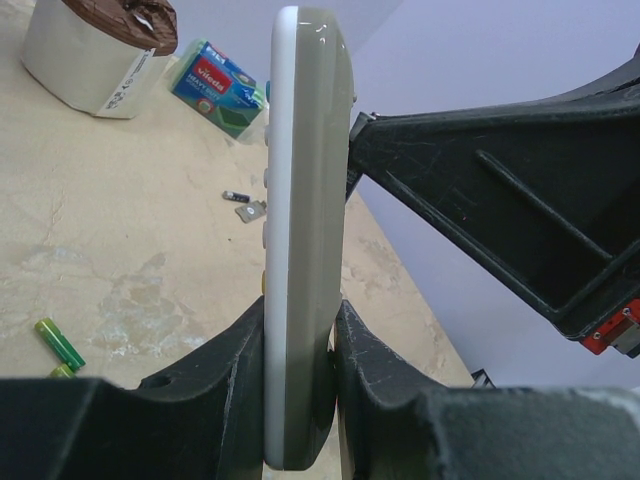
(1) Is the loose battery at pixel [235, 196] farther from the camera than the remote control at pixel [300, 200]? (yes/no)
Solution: yes
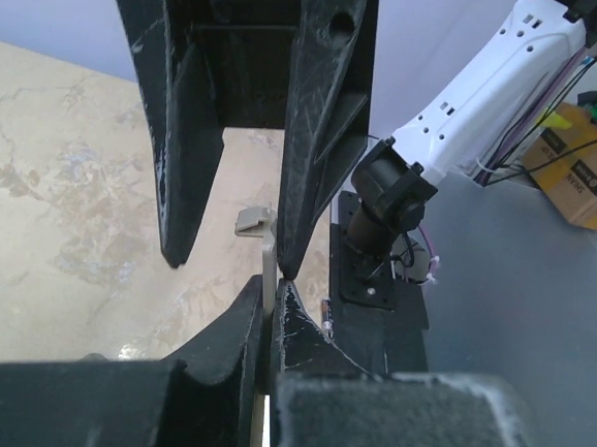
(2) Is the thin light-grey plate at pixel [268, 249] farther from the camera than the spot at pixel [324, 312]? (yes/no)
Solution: no
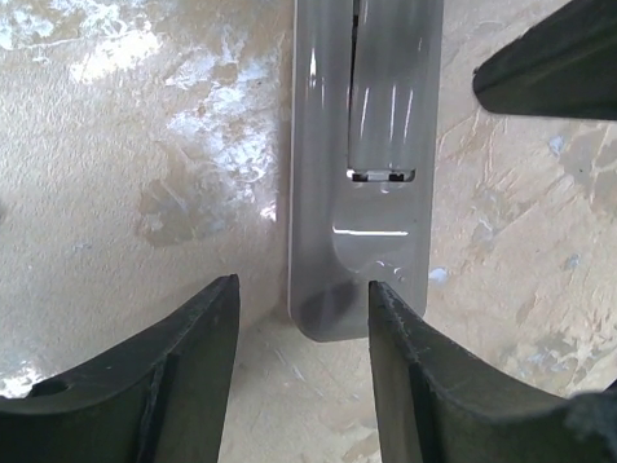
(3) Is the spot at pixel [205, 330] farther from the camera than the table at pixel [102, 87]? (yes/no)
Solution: no
